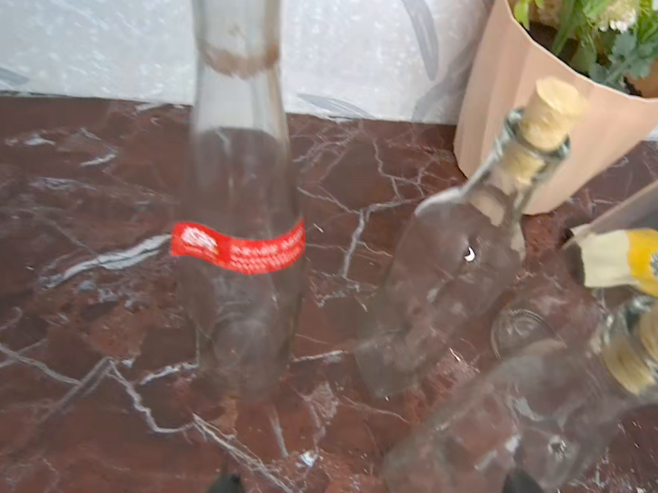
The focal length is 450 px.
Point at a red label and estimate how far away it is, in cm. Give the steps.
Pixel: (252, 257)
Edges: (171, 249), (303, 245)
Size in pixels = √((303 - 171)² + (249 - 245)²) = 132 px
Physical size ≈ 6.2 cm
Depth = focal length · physical size / size in pixels = 450 · 6.2 / 132 = 21.1 cm
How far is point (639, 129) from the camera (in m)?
0.408
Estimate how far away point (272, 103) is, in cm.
16.9
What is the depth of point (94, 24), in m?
0.443
